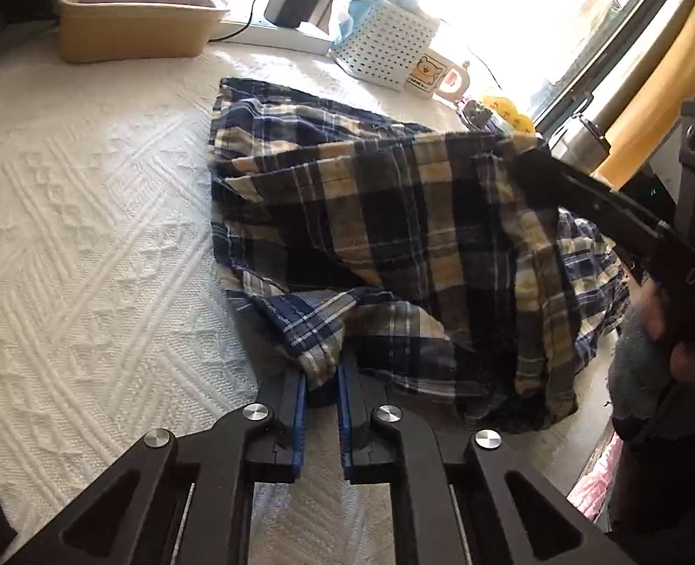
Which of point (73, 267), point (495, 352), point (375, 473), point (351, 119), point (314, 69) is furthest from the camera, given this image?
point (314, 69)

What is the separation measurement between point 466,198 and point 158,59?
0.274 meters

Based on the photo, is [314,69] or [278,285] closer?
[278,285]

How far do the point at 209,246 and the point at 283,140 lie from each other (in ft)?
0.244

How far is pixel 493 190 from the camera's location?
114 mm

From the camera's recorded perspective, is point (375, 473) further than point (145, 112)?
No

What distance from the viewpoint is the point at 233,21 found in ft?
0.793

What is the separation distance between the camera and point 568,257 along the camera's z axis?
260 mm

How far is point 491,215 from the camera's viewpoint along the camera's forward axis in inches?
4.72

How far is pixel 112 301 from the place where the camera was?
0.102 m

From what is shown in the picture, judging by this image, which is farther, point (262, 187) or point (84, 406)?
point (262, 187)

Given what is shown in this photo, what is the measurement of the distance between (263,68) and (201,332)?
270 millimetres

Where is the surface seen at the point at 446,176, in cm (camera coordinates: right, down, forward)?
(4.1, -4.2, 11.9)

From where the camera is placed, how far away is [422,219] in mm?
127

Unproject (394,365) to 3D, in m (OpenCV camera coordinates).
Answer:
(0.019, 0.034, 0.125)

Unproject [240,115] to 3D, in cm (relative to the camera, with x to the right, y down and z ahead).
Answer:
(-5.9, -9.5, 15.6)

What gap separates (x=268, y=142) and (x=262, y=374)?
0.396 feet

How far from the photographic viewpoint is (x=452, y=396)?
0.130 meters

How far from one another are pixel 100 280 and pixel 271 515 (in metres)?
0.115

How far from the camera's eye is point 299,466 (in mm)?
68

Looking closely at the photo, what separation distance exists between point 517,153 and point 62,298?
0.627 ft

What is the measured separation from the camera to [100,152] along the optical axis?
12.6cm

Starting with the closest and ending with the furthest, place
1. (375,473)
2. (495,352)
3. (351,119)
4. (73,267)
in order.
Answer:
(375,473), (73,267), (495,352), (351,119)
